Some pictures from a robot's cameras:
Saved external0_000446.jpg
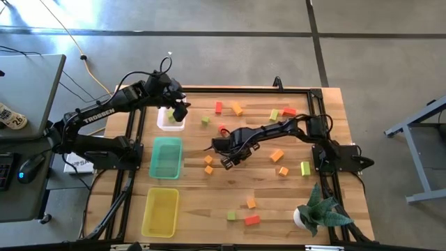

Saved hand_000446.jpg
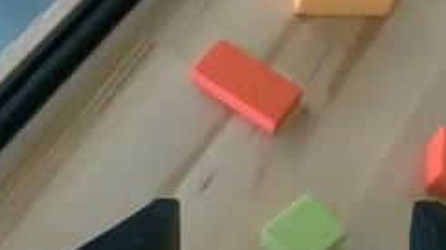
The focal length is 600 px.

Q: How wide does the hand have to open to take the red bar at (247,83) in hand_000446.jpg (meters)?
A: About 0.034 m.
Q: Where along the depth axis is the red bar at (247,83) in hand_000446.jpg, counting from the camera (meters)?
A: About 0.349 m.
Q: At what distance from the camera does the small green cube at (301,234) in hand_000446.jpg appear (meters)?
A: About 0.295 m.
